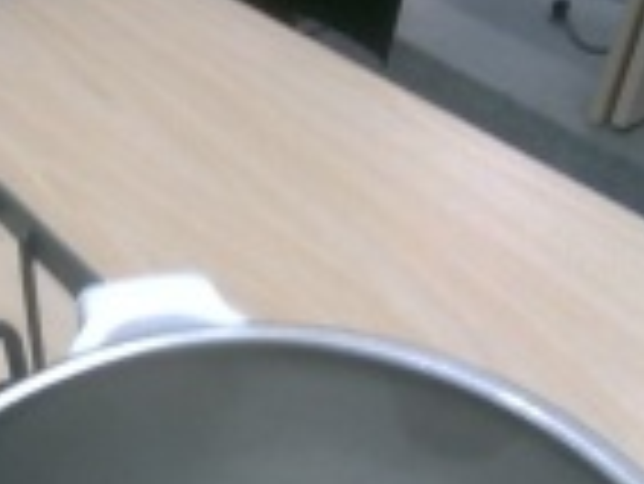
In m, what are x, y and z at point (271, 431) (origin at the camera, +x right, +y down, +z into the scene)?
(-0.005, 0.020, 0.101)

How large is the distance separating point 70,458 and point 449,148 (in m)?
0.364

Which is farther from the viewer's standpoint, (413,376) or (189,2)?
(189,2)

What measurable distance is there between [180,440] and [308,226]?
0.290 meters

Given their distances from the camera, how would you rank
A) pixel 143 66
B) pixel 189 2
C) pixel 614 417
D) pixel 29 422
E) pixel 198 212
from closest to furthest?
pixel 29 422, pixel 614 417, pixel 198 212, pixel 143 66, pixel 189 2

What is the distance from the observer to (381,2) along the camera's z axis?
1572 millimetres

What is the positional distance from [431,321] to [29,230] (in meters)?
0.179

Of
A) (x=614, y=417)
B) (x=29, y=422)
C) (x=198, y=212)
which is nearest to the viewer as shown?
(x=29, y=422)

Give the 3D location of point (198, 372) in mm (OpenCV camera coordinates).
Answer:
(-12, 13, 98)

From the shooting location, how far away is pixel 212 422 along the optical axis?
10.0cm

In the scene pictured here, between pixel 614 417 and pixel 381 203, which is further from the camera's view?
pixel 381 203

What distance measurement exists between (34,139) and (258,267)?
12.4 centimetres

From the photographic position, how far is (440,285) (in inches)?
14.46

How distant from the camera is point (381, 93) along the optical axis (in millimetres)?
478

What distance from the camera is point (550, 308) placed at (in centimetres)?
36.4

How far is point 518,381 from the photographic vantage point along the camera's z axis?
0.332 meters

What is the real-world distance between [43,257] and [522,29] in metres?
1.966

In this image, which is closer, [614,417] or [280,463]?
[280,463]

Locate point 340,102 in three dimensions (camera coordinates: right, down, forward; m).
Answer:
(0.006, -0.062, 0.467)

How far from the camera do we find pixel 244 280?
0.358 metres

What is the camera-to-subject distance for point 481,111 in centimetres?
180.9

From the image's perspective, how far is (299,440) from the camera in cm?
10.1

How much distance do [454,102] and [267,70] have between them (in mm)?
1377
